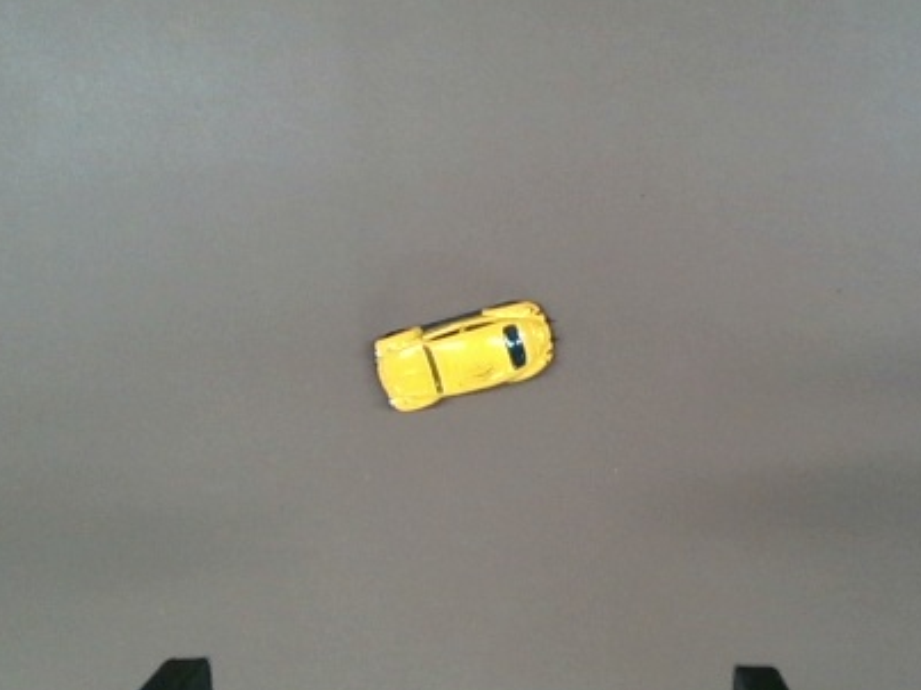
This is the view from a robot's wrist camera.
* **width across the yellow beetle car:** 1.7 inches
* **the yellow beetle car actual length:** 4.1 inches
